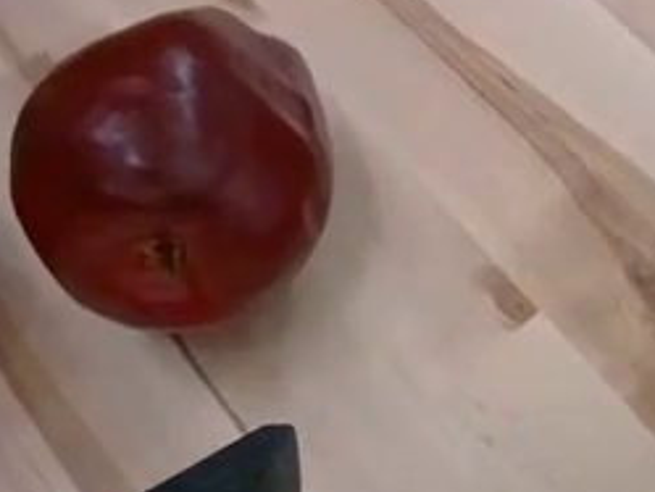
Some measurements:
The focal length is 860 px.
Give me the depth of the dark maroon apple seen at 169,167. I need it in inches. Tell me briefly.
Depth: 8 inches.

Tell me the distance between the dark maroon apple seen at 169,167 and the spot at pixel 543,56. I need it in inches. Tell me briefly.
Roughly 5 inches.

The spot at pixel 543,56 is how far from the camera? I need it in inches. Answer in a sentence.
I'd estimate 11 inches.

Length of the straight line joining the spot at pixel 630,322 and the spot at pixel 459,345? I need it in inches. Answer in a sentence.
It comes to 2 inches.

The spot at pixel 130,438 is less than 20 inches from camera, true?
Yes

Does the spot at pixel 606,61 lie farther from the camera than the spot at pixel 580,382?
Yes

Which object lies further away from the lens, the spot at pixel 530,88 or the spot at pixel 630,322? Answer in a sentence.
I'd go with the spot at pixel 530,88.

